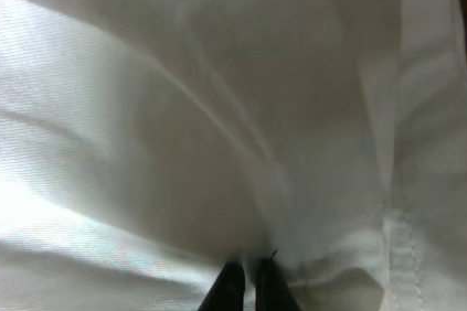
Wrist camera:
**Question:** Give the two-axis move, ignoring depth, that centers the gripper on the white cloth at (212,114).
**Answer:** left 0.8 cm, up 4.6 cm

**Question:** How far does the TCP still need to travel forward to reach the level of the white cloth at (212,114)?
**Answer:** 0.8 cm

